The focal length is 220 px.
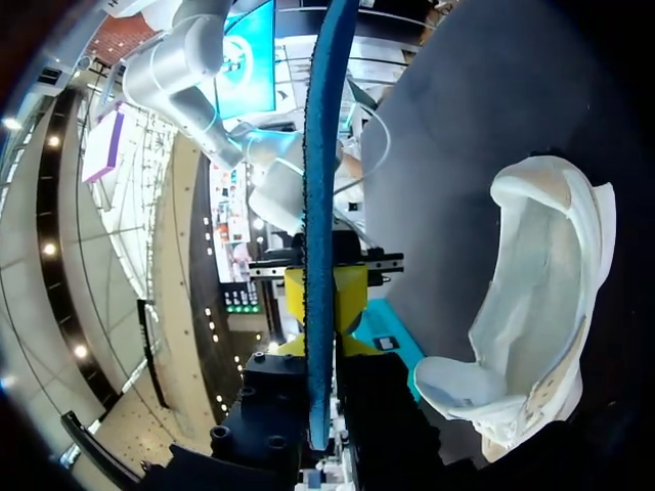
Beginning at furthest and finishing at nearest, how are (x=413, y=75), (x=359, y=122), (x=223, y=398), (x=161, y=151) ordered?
1. (x=223, y=398)
2. (x=161, y=151)
3. (x=359, y=122)
4. (x=413, y=75)

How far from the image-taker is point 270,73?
945 millimetres

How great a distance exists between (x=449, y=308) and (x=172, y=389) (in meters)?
6.613

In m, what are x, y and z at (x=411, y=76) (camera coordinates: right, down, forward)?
(0.186, -0.376, 0.325)

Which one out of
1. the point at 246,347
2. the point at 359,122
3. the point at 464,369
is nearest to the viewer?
the point at 464,369

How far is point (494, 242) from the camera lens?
21.0cm

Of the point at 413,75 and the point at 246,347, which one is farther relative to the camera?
the point at 246,347

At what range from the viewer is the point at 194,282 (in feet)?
18.601

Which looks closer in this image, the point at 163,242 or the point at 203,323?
the point at 163,242

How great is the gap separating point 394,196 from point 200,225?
6.715 m

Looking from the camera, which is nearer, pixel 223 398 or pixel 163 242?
pixel 163 242

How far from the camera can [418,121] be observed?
361 millimetres

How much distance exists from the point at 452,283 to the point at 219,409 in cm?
774.4

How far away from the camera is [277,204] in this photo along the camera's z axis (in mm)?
319

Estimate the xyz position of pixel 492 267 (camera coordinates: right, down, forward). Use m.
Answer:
(0.212, 0.022, 0.215)

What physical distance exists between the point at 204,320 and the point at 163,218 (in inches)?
130.08

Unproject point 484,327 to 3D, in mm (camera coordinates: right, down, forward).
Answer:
(113, 55, 116)

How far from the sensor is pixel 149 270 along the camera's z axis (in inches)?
178.76

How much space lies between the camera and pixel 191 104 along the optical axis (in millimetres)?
299

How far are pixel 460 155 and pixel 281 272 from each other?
0.299 m

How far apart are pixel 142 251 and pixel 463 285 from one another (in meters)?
6.623

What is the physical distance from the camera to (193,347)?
15.414 feet

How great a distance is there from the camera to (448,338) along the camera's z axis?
1.029ft
